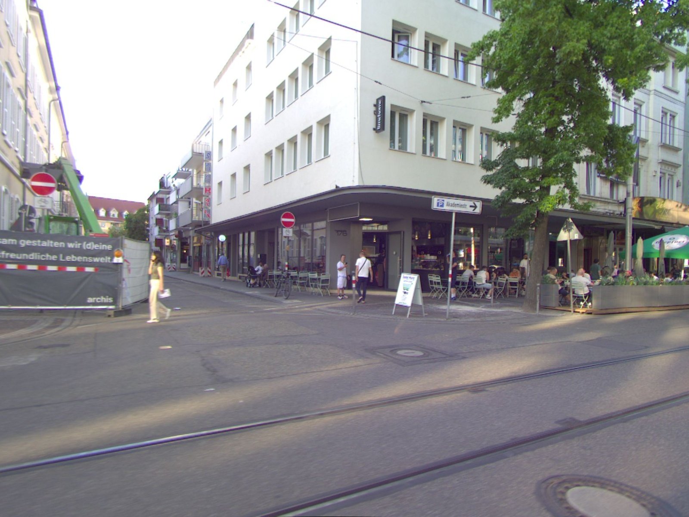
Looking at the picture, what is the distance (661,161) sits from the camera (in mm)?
27215

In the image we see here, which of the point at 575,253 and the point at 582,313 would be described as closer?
the point at 582,313

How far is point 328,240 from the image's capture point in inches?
696

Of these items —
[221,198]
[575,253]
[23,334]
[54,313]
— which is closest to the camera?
[23,334]

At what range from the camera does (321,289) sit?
18.0 meters

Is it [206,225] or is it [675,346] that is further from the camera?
[206,225]

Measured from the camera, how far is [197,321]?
965 cm

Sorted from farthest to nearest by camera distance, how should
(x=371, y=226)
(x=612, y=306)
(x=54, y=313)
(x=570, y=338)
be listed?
(x=371, y=226) > (x=612, y=306) > (x=54, y=313) > (x=570, y=338)

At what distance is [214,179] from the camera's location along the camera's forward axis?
33413 millimetres

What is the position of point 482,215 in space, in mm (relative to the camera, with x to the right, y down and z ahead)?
(6170, -1846, 19225)

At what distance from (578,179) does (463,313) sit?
1525 cm

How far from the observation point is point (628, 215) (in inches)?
840

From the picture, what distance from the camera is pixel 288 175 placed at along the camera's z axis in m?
20.8

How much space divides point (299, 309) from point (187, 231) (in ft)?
116

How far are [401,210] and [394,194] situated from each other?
2.31m

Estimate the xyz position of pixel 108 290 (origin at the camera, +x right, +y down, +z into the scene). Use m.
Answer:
(-6.14, 0.79, 10.86)

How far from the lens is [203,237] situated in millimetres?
35004

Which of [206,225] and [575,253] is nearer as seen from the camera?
[575,253]

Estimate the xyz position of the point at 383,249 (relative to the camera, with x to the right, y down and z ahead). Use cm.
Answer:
(160, -36, 1738)

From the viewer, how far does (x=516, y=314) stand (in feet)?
40.8

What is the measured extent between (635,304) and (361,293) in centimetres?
1002

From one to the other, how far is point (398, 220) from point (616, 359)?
427 inches

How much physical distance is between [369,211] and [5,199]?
14.7 m
